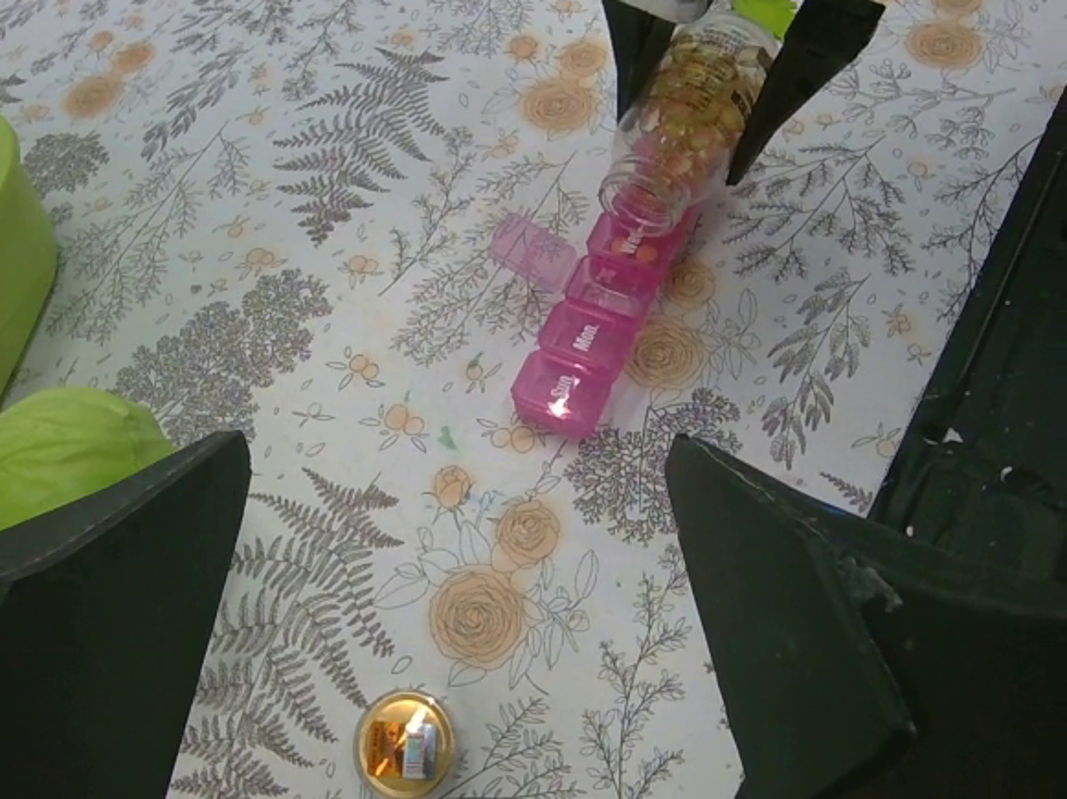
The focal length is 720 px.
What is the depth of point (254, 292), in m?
0.388
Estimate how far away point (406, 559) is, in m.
0.311
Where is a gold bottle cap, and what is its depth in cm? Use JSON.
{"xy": [403, 733], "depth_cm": 26.7}
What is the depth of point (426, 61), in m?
0.453
